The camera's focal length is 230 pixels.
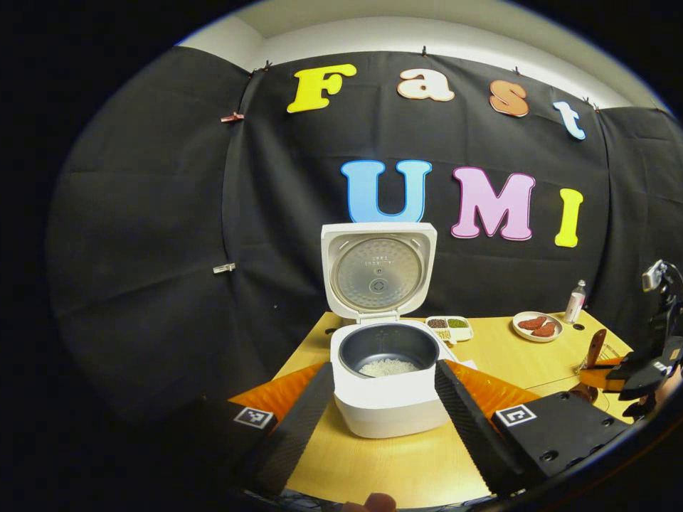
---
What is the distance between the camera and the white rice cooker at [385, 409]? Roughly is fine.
23 centimeters or so.
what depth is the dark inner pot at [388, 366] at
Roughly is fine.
48 centimeters.
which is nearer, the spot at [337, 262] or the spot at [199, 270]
The spot at [337, 262], by the look of it.
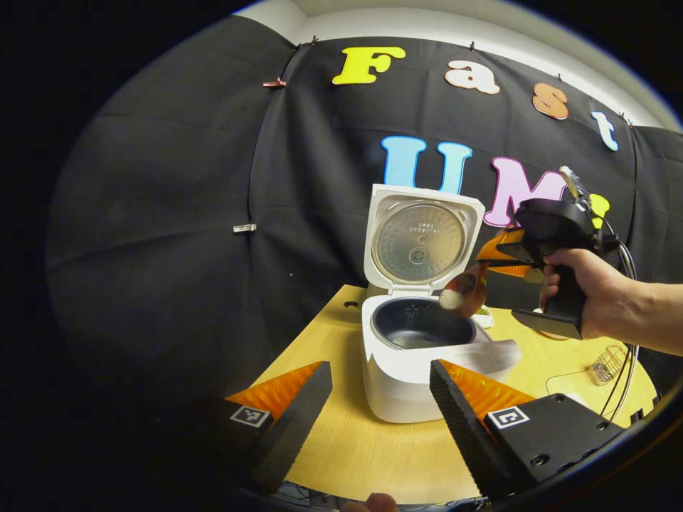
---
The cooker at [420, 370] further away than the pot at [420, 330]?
no
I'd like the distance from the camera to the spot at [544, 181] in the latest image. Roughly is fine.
Maybe 56 centimeters.
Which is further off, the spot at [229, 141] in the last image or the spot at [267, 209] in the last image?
The spot at [267, 209] in the last image is the farther one.
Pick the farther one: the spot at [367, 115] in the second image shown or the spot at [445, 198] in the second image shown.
The spot at [367, 115] in the second image shown lies farther out.
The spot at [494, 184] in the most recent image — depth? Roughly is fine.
65 centimeters, roughly.
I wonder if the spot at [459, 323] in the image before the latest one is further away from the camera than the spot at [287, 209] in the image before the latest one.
no
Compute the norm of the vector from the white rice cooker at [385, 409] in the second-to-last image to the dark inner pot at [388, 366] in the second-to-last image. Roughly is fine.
Best guess: 26 centimeters.
